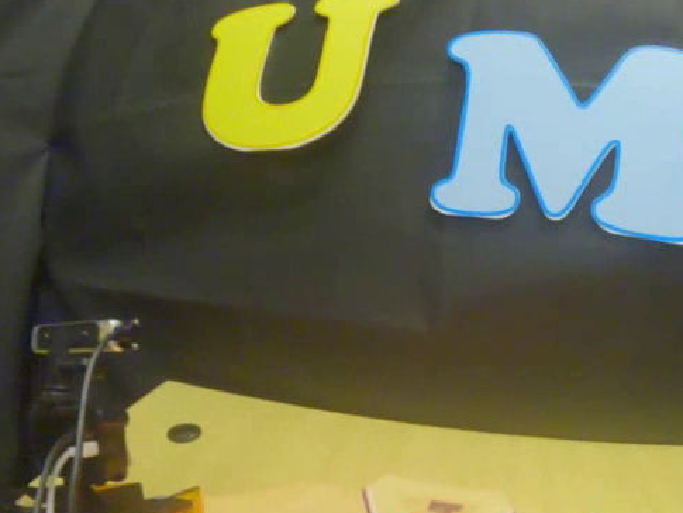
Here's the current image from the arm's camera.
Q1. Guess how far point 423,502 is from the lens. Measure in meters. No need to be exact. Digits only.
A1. 0.42

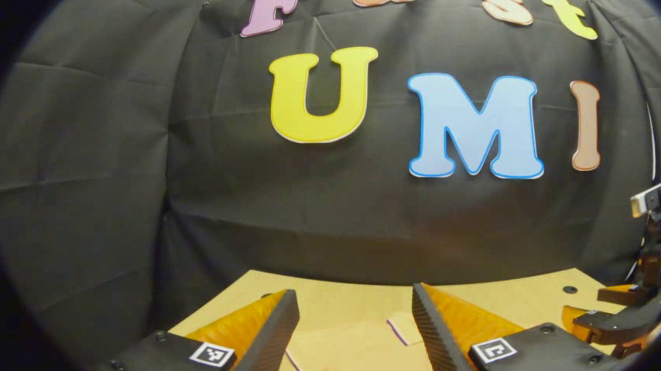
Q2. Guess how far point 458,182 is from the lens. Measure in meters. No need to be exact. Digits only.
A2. 0.60

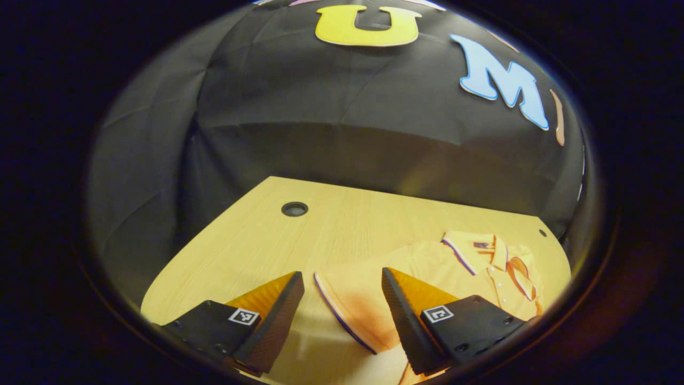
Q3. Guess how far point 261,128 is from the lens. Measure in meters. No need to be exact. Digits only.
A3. 0.41

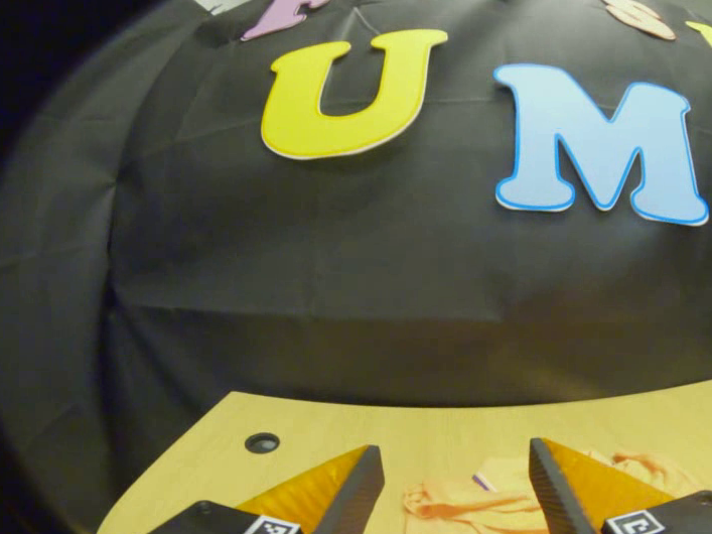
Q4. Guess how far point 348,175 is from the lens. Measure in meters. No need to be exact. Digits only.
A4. 0.50

